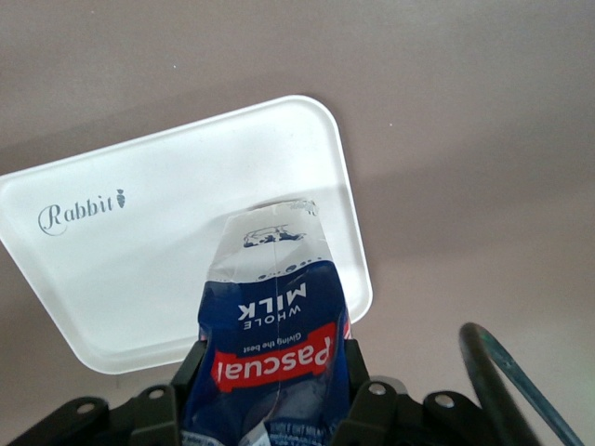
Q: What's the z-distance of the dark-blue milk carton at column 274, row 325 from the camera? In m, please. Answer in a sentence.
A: It's 0.156 meters away.
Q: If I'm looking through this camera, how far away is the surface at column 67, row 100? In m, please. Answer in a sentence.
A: It's 0.279 meters away.
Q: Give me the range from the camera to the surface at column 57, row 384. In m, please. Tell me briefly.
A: 0.377 meters.
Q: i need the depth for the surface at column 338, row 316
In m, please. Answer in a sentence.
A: The depth is 0.157 meters.
